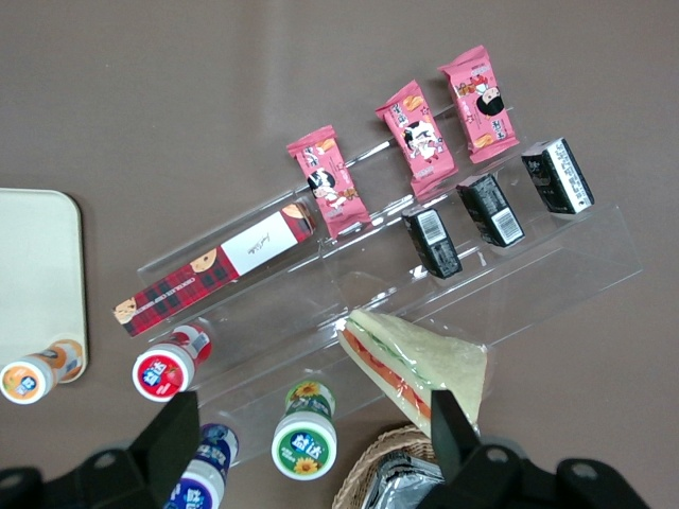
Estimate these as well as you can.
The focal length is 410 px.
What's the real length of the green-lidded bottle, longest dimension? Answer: ~93 millimeters
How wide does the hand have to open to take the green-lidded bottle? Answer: ~51 millimeters
